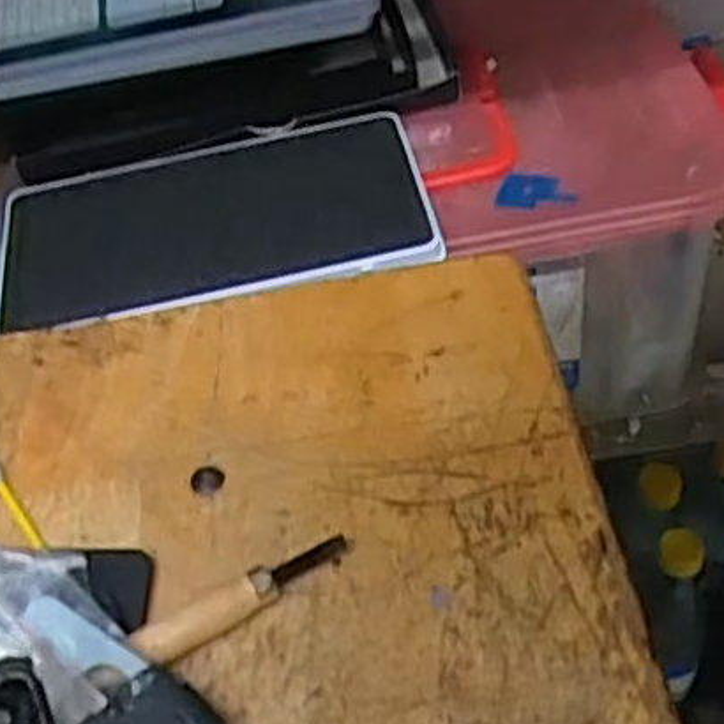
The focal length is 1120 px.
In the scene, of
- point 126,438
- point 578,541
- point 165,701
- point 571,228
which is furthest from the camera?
point 571,228

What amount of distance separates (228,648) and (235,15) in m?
0.269

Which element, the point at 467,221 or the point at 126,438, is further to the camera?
the point at 467,221

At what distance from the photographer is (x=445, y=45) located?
54.0 cm

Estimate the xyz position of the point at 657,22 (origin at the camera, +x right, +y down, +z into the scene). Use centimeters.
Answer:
(14.1, -16.2, 53.9)

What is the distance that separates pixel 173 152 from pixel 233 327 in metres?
0.128

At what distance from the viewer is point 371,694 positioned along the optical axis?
0.297 metres

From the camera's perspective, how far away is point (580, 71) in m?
0.523

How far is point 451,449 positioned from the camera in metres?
0.348

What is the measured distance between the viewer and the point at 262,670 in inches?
12.01

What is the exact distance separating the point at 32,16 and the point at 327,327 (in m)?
0.208

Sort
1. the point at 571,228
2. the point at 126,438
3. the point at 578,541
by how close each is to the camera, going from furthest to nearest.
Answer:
1. the point at 571,228
2. the point at 126,438
3. the point at 578,541

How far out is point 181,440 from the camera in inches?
14.15

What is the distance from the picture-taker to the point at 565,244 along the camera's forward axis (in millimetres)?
452

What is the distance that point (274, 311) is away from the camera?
1.291ft

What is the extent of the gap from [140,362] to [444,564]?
0.132m

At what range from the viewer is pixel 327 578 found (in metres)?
0.322

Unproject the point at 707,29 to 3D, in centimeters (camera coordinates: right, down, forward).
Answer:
(16.8, -16.2, 55.1)

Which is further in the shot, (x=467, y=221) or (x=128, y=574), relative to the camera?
(x=467, y=221)

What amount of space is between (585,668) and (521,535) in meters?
0.042

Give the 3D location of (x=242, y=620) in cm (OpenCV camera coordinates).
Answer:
(-3.3, 7.1, 31.1)

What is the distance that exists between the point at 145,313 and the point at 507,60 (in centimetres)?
23.4
